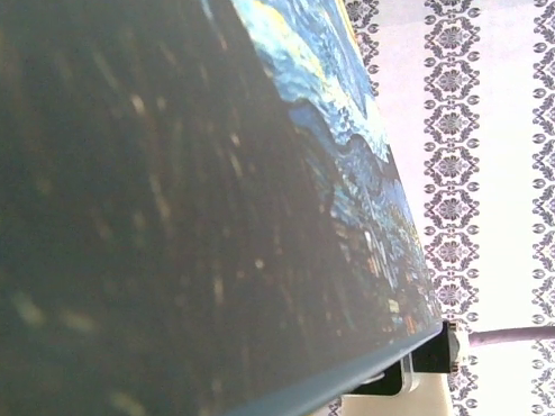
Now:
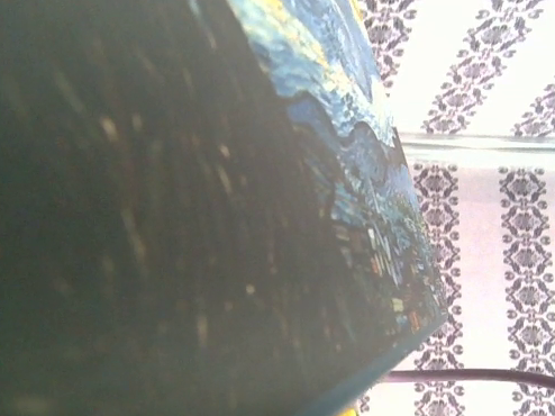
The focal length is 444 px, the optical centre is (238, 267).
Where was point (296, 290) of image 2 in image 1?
moved
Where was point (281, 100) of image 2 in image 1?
moved
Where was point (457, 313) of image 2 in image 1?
out of view
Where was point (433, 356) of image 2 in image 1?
out of view
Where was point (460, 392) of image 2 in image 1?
out of view
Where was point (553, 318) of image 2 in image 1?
out of view
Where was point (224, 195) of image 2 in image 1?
moved
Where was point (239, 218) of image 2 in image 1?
moved
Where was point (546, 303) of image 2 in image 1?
out of view
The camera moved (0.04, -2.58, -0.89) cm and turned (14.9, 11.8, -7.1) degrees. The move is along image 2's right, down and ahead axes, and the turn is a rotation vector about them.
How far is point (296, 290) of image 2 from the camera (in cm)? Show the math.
Match in image 1: it moved, so can't triangulate
Depth by eye ≈ 6.9 cm
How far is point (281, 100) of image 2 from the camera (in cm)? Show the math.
Match in image 1: it moved, so can't triangulate
Depth by eye ≈ 7.7 cm
